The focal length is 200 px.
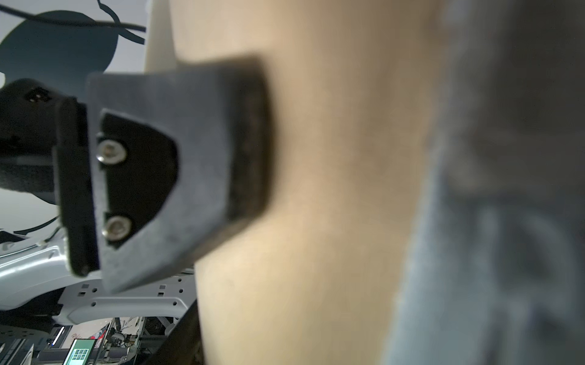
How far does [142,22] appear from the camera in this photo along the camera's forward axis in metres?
0.417

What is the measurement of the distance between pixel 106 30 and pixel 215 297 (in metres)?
0.574

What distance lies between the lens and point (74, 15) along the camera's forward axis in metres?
0.385

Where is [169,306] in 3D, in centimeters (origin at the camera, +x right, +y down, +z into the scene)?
(-18.0, 18.2, 32.7)

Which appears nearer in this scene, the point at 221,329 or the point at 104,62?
the point at 221,329

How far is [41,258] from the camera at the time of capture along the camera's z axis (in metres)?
0.264

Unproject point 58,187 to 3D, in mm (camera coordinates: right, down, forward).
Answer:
(-79, 1, 73)

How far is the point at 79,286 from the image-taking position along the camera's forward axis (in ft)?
0.987

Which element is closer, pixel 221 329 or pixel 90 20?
pixel 221 329

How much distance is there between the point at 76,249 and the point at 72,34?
542 millimetres

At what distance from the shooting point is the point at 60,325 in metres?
0.303

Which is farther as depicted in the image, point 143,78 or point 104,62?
point 104,62

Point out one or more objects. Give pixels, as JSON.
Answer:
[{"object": "beige shell", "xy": [332, 205]}]

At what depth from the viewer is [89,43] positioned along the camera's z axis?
40.7cm

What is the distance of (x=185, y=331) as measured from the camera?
0.221 ft

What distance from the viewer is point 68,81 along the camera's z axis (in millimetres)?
420
